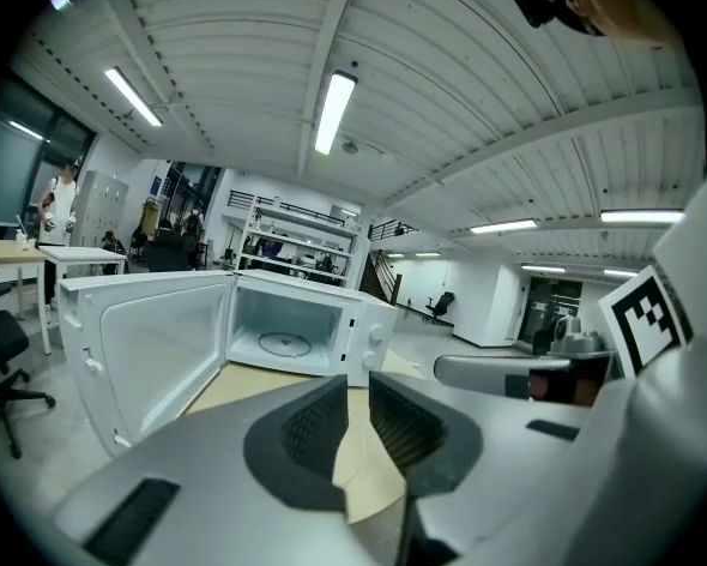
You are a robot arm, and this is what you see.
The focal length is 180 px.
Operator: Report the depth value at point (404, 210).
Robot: Around 13.1 feet.
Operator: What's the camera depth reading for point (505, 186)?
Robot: Around 6.7 feet.
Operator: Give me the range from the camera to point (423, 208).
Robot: Around 12.0 feet.
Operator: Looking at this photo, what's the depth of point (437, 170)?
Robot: Around 7.8 feet.
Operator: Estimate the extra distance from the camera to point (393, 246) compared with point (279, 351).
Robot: Around 16.0 feet.
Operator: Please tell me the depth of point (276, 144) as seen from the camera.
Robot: Around 8.0 feet.
